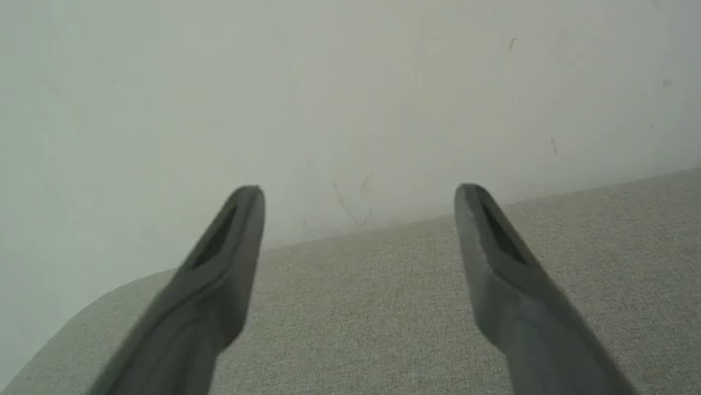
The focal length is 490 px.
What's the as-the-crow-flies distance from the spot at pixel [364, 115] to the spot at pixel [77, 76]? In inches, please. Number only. 12.3
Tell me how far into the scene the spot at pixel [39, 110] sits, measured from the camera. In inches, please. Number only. 21.4
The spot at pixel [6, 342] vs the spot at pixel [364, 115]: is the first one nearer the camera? No
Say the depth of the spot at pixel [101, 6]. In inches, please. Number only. 18.8
